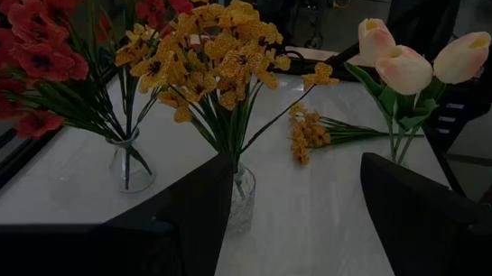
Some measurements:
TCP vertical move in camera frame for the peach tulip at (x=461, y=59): up
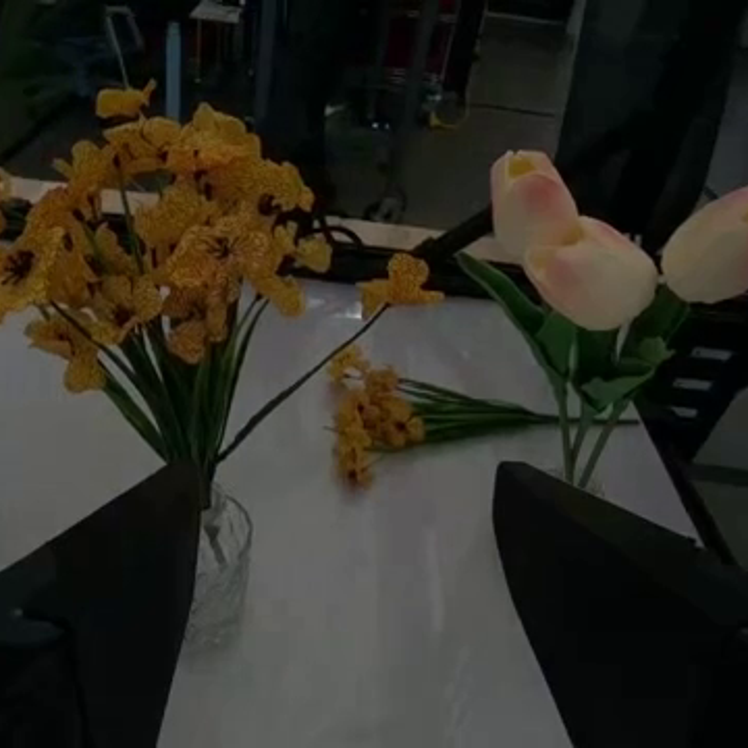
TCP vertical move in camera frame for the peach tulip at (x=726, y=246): up
